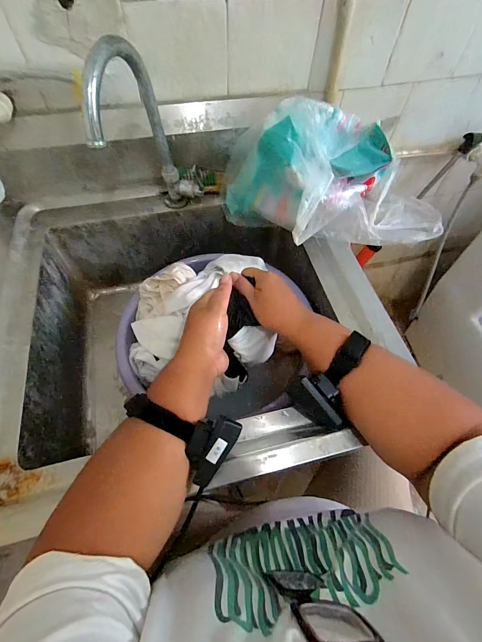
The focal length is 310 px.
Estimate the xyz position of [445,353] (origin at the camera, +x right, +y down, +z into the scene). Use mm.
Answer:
(719, 115, 1084)

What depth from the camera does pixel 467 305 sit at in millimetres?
935

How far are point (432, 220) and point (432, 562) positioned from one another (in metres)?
0.508

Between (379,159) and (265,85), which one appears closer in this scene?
(379,159)

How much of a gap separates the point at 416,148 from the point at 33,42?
77.3 cm

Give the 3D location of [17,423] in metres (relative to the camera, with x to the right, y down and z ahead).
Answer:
(-0.276, 0.126, 0.381)

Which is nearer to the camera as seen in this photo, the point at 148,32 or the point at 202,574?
the point at 202,574

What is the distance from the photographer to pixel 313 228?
503 millimetres

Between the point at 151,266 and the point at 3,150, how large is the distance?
12.17 inches

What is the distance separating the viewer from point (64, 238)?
58.3 centimetres

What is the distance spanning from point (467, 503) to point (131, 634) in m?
0.278

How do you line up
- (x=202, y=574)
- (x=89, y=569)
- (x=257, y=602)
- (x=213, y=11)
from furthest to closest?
(x=213, y=11)
(x=202, y=574)
(x=257, y=602)
(x=89, y=569)

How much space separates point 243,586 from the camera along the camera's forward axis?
27.5 cm

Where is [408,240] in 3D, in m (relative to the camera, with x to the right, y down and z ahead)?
(0.278, -0.134, 0.512)

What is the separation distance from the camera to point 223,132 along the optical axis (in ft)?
1.857

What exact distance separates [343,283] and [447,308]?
29.05 inches

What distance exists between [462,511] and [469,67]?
2.619ft

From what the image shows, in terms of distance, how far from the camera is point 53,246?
567 mm

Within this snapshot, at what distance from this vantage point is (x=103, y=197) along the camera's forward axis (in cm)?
59.7

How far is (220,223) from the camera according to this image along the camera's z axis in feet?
2.080

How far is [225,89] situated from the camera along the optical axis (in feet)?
1.779

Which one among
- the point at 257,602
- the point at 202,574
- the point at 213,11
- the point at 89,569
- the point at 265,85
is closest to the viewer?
the point at 89,569

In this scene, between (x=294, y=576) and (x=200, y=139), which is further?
(x=200, y=139)
